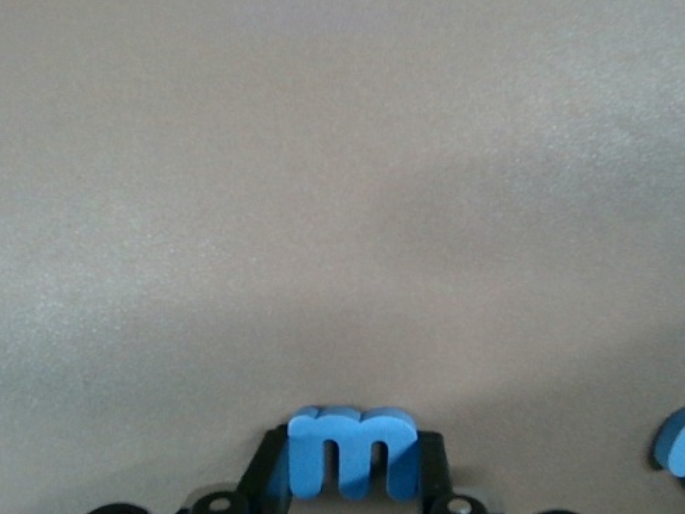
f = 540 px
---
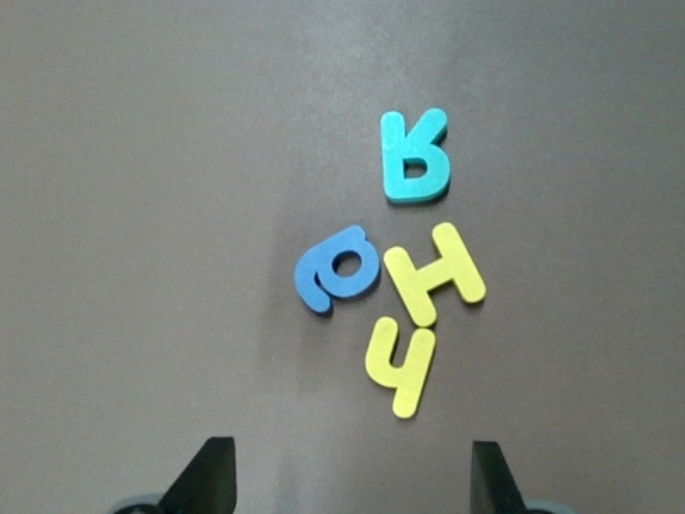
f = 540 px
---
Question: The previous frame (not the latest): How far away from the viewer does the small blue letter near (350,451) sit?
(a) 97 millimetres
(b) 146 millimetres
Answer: b

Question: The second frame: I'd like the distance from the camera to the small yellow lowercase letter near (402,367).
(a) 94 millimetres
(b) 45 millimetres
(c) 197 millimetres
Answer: c

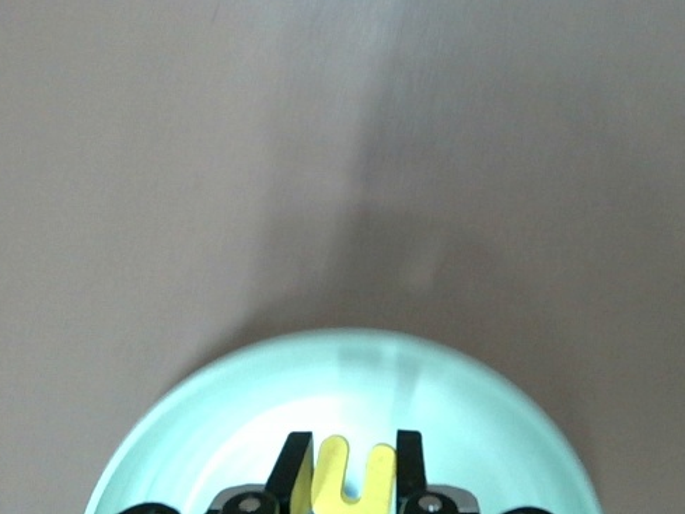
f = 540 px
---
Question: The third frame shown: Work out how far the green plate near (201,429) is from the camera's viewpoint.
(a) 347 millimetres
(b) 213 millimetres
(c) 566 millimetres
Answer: b

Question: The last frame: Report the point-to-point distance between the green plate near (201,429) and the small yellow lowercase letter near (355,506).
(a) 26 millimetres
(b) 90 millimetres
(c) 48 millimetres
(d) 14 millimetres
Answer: b

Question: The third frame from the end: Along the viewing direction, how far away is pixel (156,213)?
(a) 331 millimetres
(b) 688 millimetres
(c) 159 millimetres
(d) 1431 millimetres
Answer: c

